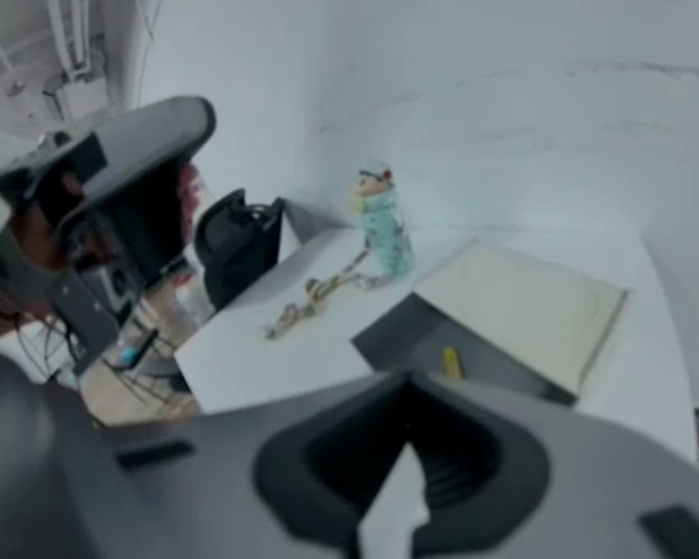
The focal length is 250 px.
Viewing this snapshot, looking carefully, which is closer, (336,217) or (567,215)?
(567,215)

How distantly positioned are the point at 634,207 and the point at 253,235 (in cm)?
90.4

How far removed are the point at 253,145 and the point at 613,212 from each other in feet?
3.71

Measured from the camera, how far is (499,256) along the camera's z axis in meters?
0.29

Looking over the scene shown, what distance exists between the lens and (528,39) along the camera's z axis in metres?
0.21

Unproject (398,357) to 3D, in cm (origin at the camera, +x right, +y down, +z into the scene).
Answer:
(6.2, 10.5, 31.8)

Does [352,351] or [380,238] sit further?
[380,238]

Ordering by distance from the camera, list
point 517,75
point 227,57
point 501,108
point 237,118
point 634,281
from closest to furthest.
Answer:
point 634,281
point 517,75
point 501,108
point 227,57
point 237,118

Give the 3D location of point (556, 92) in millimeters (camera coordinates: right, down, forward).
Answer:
(313, -300, 232)

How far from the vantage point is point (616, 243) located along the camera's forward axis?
0.910 ft

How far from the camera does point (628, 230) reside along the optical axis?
266 millimetres

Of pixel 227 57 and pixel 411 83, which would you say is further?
pixel 227 57

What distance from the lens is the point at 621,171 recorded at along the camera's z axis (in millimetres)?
225

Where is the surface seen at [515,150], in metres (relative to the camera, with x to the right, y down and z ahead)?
(0.295, -0.237, 0.342)

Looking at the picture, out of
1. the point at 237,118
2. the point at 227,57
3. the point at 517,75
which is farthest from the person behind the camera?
the point at 237,118

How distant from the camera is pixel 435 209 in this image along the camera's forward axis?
54.9 cm

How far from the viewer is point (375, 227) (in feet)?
1.40

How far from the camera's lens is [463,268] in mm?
311

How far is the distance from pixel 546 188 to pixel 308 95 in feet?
2.07

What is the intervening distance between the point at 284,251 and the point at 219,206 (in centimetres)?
52.1

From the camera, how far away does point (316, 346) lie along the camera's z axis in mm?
415

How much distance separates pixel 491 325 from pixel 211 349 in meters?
0.56

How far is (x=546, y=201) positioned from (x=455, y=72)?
0.30 meters
